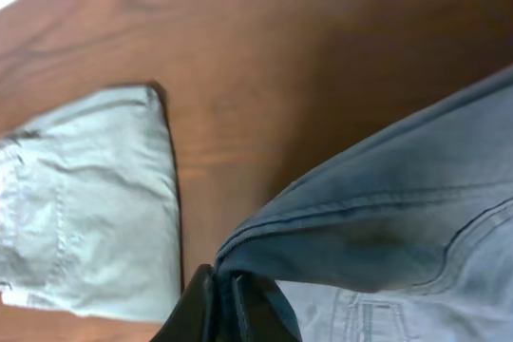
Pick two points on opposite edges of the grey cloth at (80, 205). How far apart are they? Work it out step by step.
Real size ≈ 27.2 cm
Endpoints: (78, 314), (83, 98)
Apparent size = √((83 - 78)² + (314 - 98)²) = 216 px
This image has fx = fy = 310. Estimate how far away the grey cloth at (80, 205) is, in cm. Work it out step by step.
Depth = focal length · real size / apparent size = 310 · 27.2 / 216 = 39.0 cm
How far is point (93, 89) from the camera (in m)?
0.428
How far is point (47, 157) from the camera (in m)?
0.411
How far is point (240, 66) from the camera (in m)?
0.355
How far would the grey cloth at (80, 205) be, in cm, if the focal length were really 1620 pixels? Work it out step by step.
Depth = focal length · real size / apparent size = 1620 · 27.2 / 216 = 204.0 cm
